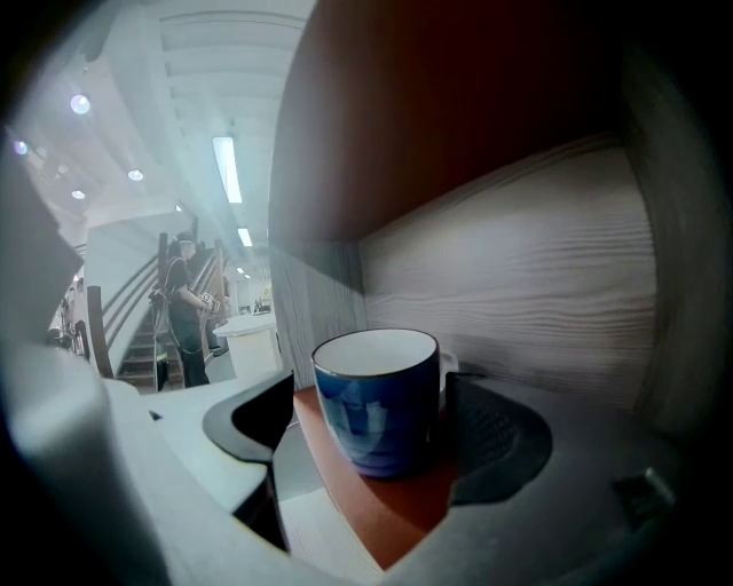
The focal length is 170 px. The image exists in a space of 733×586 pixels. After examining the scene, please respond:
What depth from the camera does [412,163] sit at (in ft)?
0.334

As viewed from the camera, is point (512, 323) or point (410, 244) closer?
point (512, 323)

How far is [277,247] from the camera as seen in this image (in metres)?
0.221

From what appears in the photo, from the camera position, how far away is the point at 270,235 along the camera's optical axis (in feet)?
0.653

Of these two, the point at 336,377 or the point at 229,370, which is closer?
the point at 336,377

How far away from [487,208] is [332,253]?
21.2 centimetres

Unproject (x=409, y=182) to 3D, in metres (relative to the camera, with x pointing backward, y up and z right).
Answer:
(-0.126, 0.089, 0.035)

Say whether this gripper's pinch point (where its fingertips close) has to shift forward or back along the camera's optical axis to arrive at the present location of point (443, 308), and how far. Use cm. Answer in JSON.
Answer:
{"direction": "forward", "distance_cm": 6.5}

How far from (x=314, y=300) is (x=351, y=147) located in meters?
0.202

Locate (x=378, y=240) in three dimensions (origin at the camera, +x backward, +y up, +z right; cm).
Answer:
(-24.5, 7.2, 1.7)

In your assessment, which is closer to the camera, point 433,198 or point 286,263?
point 433,198

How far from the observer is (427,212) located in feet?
0.548

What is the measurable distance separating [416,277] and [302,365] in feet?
0.648

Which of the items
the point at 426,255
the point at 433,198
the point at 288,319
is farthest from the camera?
the point at 288,319

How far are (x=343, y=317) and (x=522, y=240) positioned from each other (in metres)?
0.242

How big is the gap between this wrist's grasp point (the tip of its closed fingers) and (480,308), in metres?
0.118

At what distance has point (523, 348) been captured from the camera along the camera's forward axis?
0.346 feet

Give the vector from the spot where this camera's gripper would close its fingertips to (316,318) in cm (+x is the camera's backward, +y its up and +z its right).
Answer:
(-14.0, 1.1, -6.7)

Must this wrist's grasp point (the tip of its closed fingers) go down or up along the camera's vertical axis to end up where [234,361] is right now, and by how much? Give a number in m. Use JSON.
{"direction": "down", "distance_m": 0.428}

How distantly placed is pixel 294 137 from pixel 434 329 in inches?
8.06

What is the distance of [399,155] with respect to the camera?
0.308 ft

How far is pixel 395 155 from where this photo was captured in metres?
0.094

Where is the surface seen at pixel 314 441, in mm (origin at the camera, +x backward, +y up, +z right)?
(-120, -134, -46)

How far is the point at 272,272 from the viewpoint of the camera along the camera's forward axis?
0.712 ft

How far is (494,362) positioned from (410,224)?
167 mm

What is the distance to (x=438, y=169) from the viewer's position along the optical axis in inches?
4.28

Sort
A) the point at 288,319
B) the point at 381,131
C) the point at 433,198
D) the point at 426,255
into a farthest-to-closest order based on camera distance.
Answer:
the point at 288,319 > the point at 426,255 > the point at 433,198 > the point at 381,131
